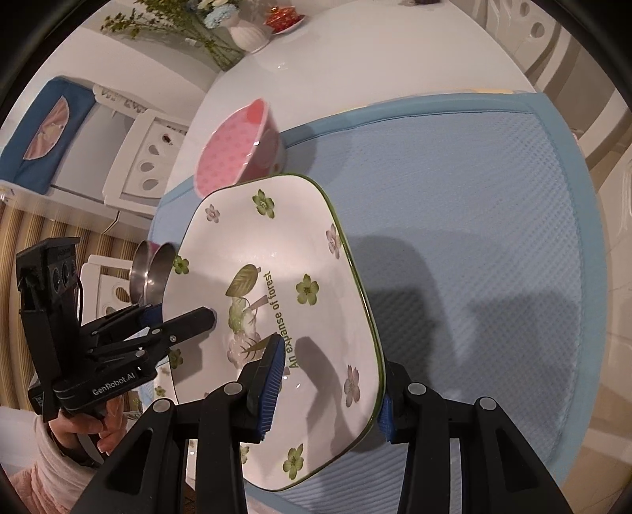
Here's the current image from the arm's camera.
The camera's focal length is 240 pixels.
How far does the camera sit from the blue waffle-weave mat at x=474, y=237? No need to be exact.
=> 16 centimeters
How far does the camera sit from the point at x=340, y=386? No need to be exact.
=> 11 centimeters
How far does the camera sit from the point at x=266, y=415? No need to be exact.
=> 7 centimeters
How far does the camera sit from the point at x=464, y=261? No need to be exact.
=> 16 centimeters
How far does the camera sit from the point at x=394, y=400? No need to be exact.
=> 7 centimeters
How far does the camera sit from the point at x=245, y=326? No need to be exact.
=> 16 centimeters
